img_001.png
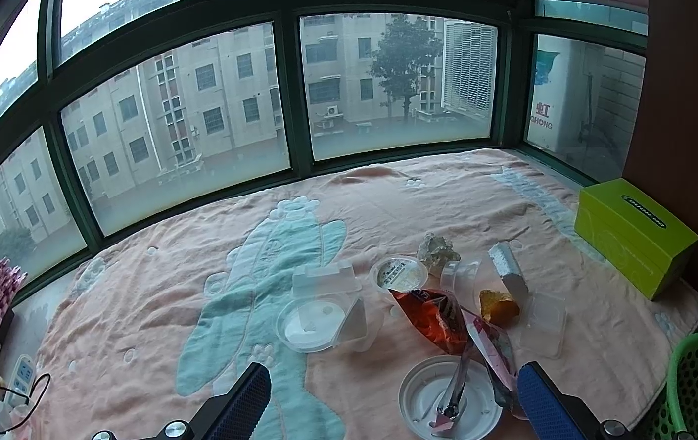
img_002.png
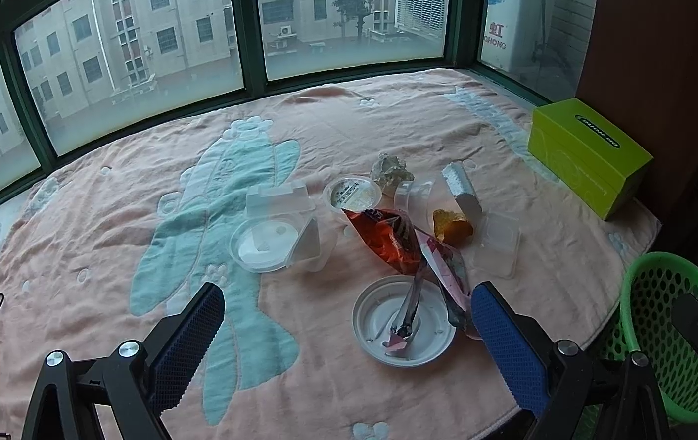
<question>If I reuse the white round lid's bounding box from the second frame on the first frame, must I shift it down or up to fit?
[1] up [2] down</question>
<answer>2</answer>
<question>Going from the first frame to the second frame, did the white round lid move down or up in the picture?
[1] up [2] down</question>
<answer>1</answer>
